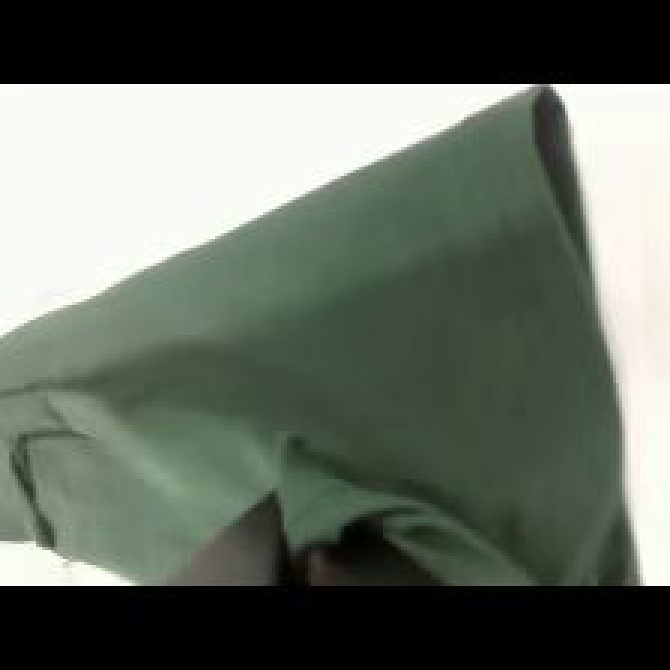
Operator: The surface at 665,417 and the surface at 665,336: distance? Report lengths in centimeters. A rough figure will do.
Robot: roughly 2 cm
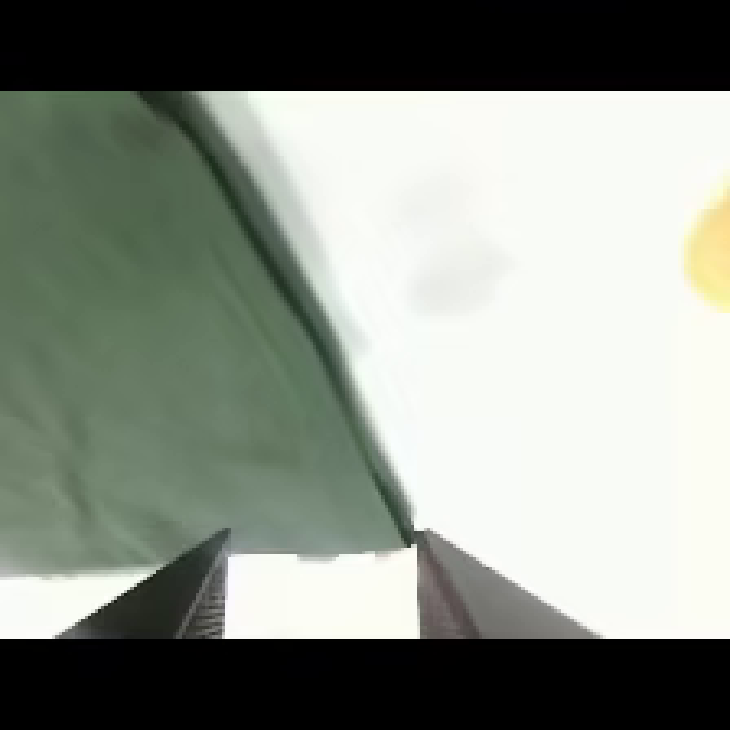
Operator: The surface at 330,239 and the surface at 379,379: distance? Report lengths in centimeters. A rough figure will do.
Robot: roughly 5 cm
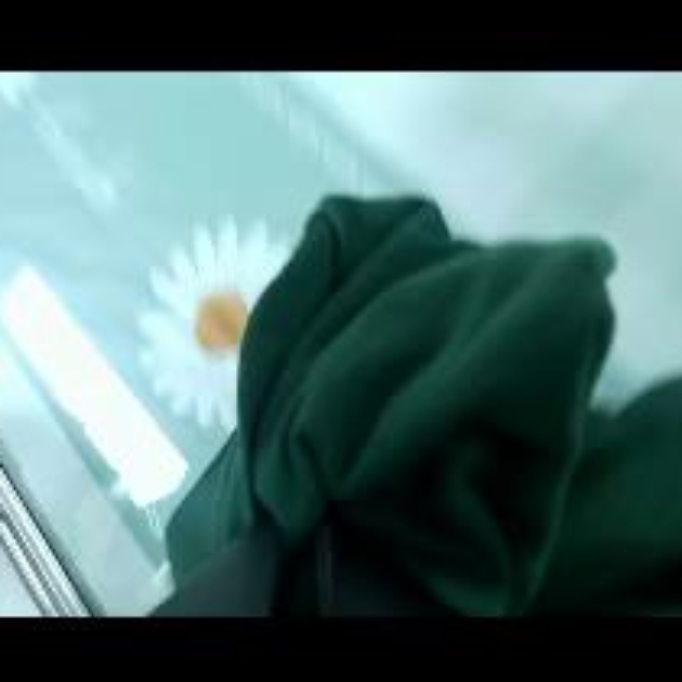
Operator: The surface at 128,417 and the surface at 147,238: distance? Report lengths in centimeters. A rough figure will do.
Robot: roughly 12 cm
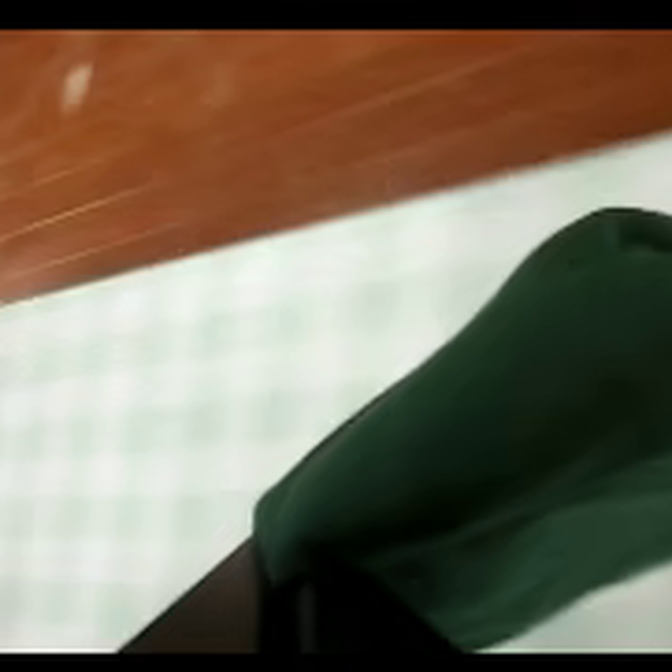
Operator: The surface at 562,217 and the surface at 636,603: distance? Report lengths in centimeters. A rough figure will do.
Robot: roughly 26 cm
